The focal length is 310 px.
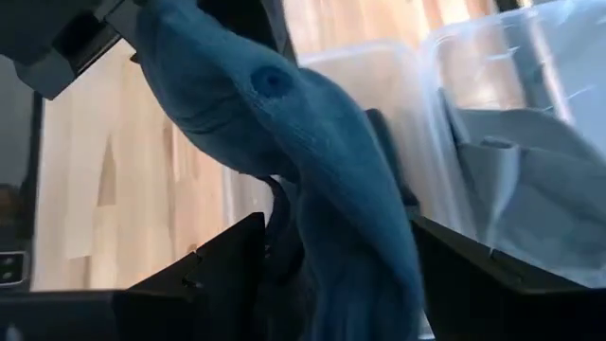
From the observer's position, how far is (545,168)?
306 millimetres

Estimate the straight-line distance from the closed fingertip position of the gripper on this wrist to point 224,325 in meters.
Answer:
0.05

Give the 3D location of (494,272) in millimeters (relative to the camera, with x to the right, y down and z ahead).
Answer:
(38, 21, 63)

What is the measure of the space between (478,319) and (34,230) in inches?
23.74

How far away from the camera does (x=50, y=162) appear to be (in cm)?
48.3

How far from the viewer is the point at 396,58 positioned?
0.28 meters

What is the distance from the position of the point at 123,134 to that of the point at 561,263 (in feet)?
1.88

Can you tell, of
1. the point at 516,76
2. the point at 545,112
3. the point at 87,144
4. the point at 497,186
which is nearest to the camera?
the point at 497,186

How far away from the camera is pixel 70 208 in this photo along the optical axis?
0.46 meters

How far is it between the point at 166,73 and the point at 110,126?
479 mm

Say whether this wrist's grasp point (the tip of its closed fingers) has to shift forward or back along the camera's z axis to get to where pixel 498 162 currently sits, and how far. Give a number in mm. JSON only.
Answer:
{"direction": "forward", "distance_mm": 112}

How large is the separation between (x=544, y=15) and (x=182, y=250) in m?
0.48

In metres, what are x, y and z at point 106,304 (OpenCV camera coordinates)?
(-0.023, 0.015, 0.034)

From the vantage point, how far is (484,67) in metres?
0.42

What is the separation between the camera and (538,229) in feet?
0.99

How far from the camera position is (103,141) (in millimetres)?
479

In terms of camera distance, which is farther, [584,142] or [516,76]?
[516,76]

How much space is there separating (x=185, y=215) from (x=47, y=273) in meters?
0.22

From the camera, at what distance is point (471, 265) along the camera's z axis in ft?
0.22

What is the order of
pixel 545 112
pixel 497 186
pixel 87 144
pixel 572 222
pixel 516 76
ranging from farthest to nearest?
pixel 87 144 > pixel 516 76 > pixel 545 112 > pixel 572 222 > pixel 497 186

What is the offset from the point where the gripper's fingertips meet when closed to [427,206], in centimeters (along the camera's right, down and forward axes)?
(9.5, 1.3, 16.2)

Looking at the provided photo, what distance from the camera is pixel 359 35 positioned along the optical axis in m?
0.46

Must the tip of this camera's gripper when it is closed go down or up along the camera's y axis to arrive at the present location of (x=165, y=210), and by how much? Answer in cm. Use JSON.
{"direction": "down", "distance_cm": 3.9}

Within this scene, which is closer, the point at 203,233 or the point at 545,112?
the point at 545,112

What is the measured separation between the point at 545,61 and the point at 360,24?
0.802 feet

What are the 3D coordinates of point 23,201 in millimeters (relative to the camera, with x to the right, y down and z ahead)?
(-444, 48, 472)
